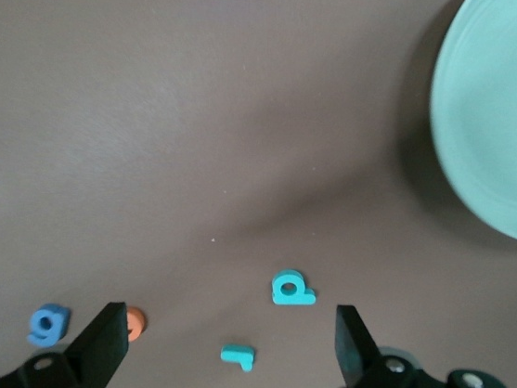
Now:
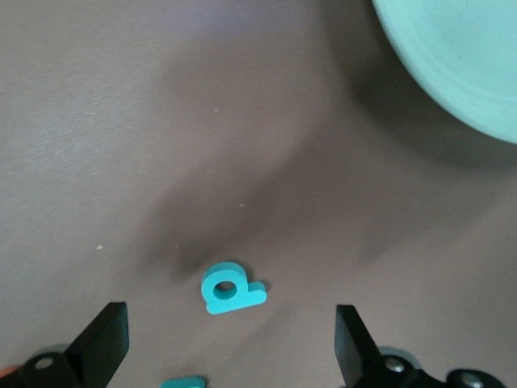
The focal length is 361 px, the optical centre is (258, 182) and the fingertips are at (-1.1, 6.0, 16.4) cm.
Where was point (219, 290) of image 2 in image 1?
[284, 288]
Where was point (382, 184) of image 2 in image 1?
[413, 240]
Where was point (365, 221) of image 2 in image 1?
[395, 264]
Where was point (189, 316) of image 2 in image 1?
[259, 301]
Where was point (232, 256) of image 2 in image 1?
[297, 267]
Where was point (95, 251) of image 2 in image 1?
[208, 242]
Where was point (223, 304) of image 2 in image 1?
[284, 299]
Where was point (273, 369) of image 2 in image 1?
[305, 355]
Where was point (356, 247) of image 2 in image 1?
[386, 281]
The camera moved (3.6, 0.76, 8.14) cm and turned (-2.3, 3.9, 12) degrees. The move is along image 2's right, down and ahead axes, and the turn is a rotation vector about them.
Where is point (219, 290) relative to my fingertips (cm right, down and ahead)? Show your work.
Match in image 1: (284, 288)
Lens distortion: small
Without the rotation = (284, 288) rotated by (2.3, -3.9, -12) degrees = (279, 267)
Shift in x = 279 - 219 = 60 px
Pixels from centre = 279 - 258 = 21 px
Depth = (focal length * move right - pixels from centre * move ahead) / shift = (361 * 3.6 - 21 * 8.14) / 60 = (1299.6 - 170.94) / 60 = 1128.66 / 60 = 18.8 cm
Right of the camera = (x - centre x) * depth / focal length = (219 - 258) * 18.8 / 361 = -2.0 cm
Down from the camera = (y - centre y) * depth / focal length = (290 - 182) * 18.8 / 361 = 5.6 cm
From the fingertips = (right, down, depth) - fingertips = (-2.0, 5.6, 18.8) - (-1.1, 6.0, 16.4) = (-0.9, -0.4, 2.4) cm
Between the fingers? no
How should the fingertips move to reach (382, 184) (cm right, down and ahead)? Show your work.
Match in image 1: (413, 240)
Lens distortion: small, but the parallax is too slight for a reliable depth
Estimated depth ≈ 18.5 cm
Right of the camera = (x - centre x) * depth / focal length = (382 - 258) * 18.5 / 361 = 6.4 cm
Down from the camera = (y - centre y) * depth / focal length = (184 - 182) * 18.5 / 361 = 0.1 cm
From the fingertips = (right, down, depth) - fingertips = (6.4, 0.1, 18.5) - (-1.1, 6.0, 16.4) = (7.5, -5.9, 2.1) cm
Between the fingers? no
